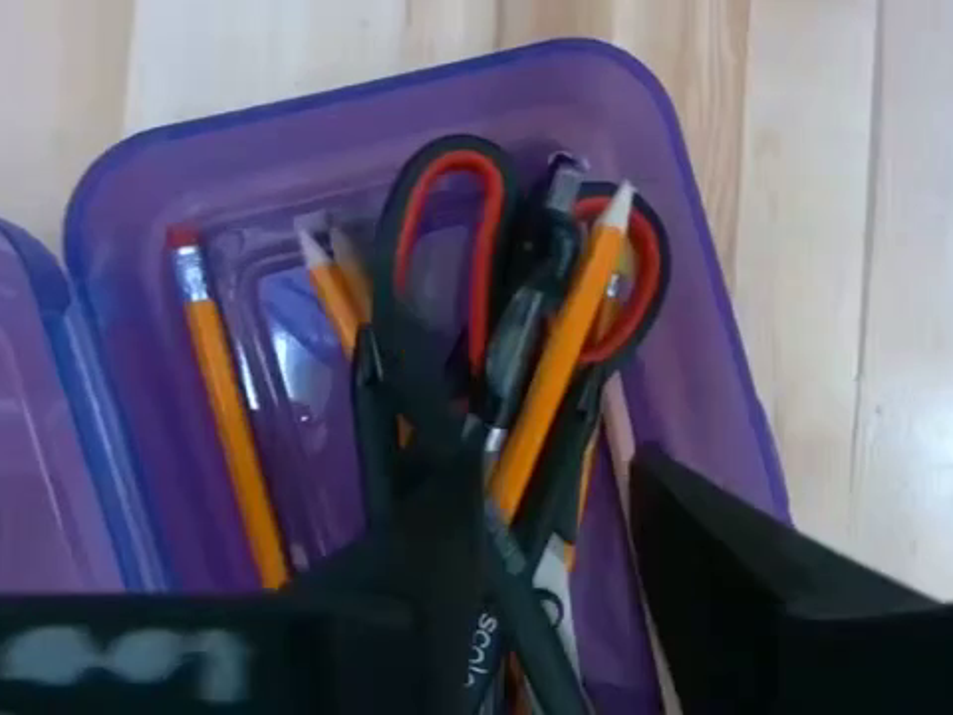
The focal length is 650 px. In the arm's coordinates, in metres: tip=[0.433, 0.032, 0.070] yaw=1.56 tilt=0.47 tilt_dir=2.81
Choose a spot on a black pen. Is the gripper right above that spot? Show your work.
Black pen: pixel (513, 350)
Going straight down, the gripper lands at: (526, 464)
Error right in the image: about -0.003 m
Error up in the image: about 0.025 m
Image right, in the arm's axes = (cos(yaw), sin(yaw)) = (cos(1.56), sin(1.56)) = (0.011, 1.000)
Image up, in the arm's axes = (-sin(yaw), cos(yaw)) = (-1.000, 0.011)
Move = error right * image right + error up * image up = -0.003 * (0.011, 1.000) + 0.025 * (-1.000, 0.011) = (-0.025, -0.003) m
Target = tip + move = (0.433, 0.032) + (-0.025, -0.003) = (0.408, 0.029) m
Distance to move = sqrt((-0.025)^2 + (-0.003)^2) = 0.025 m
Lined up (within 0.02 m)? 0.025 >= 0.02, so no
